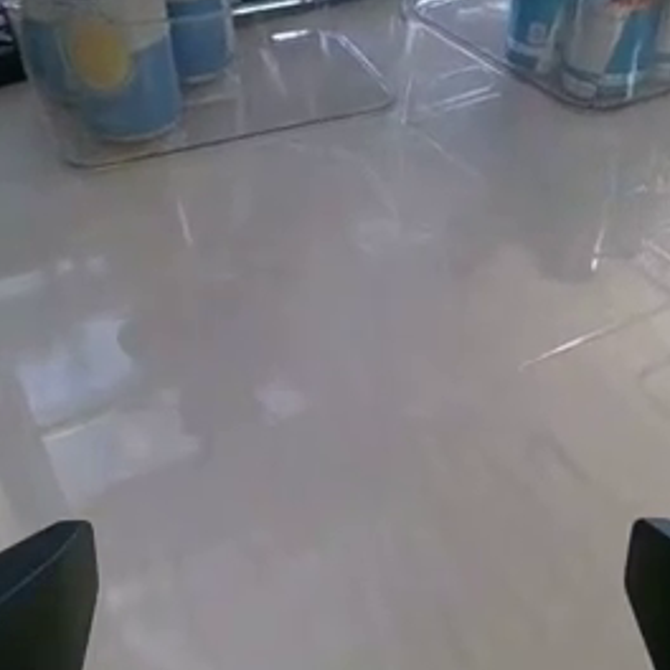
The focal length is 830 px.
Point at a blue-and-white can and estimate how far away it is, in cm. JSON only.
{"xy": [196, 31], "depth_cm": 50.7}
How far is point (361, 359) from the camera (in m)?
0.38
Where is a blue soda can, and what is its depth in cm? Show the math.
Location: (602, 46)
Endpoints: (572, 22), (653, 30)
Apparent size = sqrt((653 - 572)^2 + (30 - 22)^2) = 81 px
True size: about 5.0 cm
Depth = focal length * true size / apparent size = 830 * 5.0 / 81 = 51.2 cm
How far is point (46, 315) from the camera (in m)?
0.42
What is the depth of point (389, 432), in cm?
35.0
